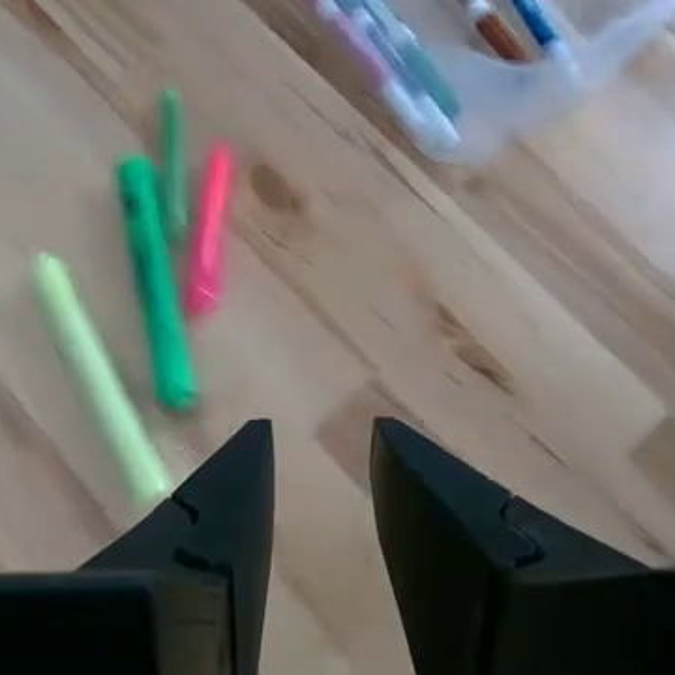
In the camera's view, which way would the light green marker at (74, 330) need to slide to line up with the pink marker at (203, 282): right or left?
right

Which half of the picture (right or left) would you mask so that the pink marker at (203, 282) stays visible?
right

